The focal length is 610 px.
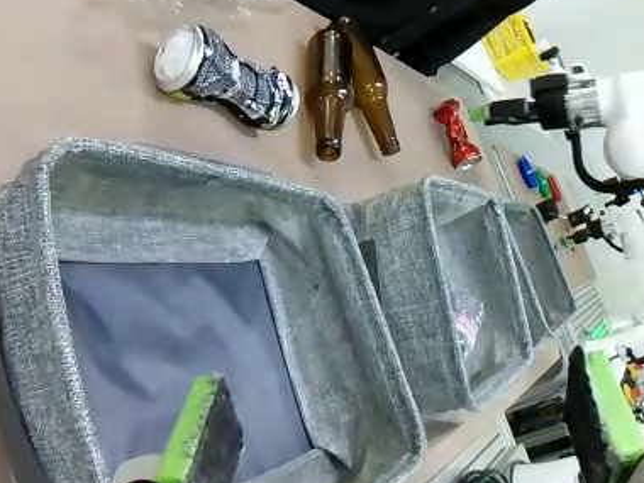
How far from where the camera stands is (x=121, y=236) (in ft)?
1.235

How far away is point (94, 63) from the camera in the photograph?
0.420m

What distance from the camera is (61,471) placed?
0.240 metres

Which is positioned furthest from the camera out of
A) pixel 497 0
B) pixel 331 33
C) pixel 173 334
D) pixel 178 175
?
pixel 497 0

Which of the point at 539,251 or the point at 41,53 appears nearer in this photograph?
the point at 41,53

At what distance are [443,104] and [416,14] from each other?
17.3 cm

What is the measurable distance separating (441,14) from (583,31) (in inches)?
112.92

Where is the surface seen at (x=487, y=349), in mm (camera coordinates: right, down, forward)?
(211, 141, 766)

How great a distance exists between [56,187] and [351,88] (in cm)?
50.5

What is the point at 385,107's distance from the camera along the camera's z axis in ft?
2.522

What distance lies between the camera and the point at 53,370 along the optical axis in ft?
0.780

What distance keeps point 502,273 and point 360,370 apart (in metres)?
0.358

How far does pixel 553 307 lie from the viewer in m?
1.089

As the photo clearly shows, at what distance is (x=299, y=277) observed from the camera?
0.503 meters

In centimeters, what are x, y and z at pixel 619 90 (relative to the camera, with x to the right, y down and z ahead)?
(45.9, -23.3, 85.6)

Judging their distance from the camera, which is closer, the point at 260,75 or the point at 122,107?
the point at 122,107

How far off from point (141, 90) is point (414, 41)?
76.6 cm

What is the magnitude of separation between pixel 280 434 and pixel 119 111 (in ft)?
0.865

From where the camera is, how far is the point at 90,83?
41.0cm

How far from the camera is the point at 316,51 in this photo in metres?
0.704

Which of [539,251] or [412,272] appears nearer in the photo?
[412,272]

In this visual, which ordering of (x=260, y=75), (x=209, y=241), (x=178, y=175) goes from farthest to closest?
1. (x=260, y=75)
2. (x=209, y=241)
3. (x=178, y=175)

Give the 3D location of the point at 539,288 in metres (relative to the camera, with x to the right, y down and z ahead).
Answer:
(0.404, 0.091, 1.094)
